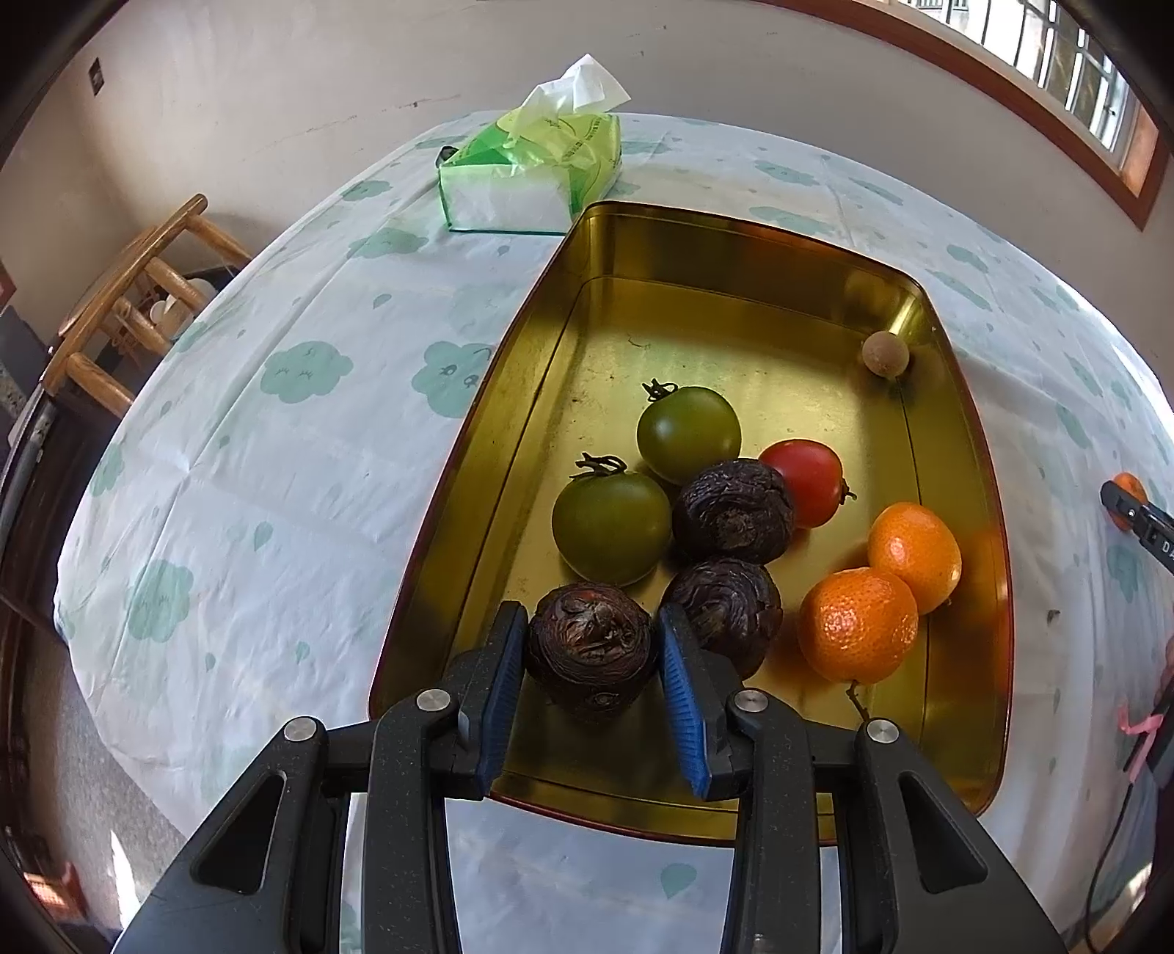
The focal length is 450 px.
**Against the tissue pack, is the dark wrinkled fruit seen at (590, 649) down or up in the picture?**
down

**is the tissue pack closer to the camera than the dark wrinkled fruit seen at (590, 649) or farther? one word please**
farther

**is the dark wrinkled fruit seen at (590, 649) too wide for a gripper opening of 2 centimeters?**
Yes

